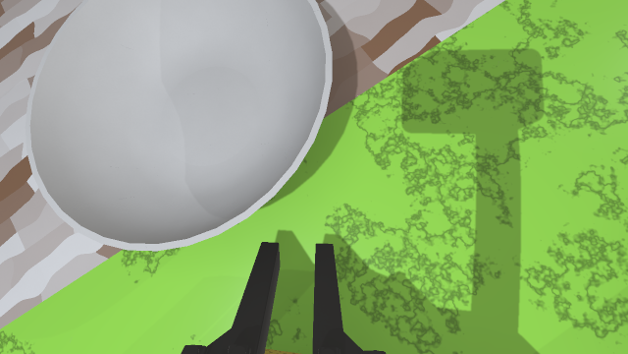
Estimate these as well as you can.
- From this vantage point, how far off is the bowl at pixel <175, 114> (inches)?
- Approximately 7.2 in
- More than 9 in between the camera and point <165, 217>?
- No
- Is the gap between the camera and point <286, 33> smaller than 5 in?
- No
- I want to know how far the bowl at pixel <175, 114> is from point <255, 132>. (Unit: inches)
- Approximately 2.2 in
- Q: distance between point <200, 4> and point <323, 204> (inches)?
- Approximately 5.7 in
